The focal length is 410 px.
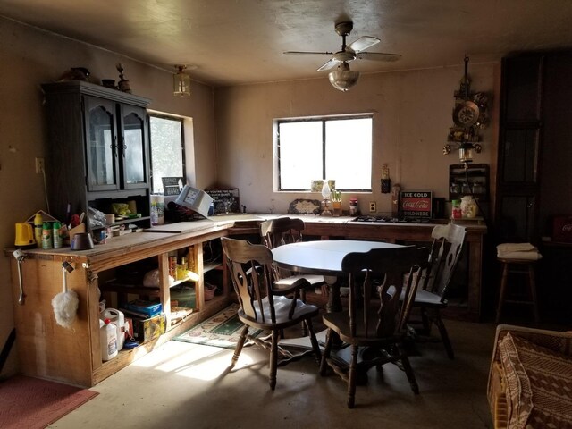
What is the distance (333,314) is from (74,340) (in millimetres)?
1687

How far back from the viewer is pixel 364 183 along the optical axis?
15.4 feet

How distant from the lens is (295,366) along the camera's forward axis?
2.87m

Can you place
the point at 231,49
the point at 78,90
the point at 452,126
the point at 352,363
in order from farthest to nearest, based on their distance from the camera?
the point at 452,126 > the point at 231,49 > the point at 78,90 > the point at 352,363

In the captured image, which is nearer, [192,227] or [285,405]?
[285,405]

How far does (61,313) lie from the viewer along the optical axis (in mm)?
2506

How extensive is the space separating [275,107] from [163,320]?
2.77m

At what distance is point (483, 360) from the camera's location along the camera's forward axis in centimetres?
294

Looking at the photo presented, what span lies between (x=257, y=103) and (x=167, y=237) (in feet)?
7.72

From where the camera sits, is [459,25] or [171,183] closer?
[459,25]

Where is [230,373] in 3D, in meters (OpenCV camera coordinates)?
(-0.38, 1.09, 2.80)

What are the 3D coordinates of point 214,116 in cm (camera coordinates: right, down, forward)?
(-90, -122, 510)

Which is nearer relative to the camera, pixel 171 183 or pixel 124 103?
pixel 124 103

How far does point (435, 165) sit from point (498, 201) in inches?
28.3

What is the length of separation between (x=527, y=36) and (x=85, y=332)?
3931 millimetres

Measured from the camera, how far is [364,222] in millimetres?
4000

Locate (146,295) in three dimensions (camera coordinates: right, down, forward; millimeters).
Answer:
(-1187, 687, 3473)

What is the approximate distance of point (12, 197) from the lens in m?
2.80

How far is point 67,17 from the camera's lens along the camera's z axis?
2.73m

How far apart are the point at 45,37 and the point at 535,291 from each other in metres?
4.36

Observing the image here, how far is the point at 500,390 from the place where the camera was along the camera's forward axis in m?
1.90

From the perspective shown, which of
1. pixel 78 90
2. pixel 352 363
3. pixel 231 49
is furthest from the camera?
pixel 231 49

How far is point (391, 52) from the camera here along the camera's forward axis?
367 cm
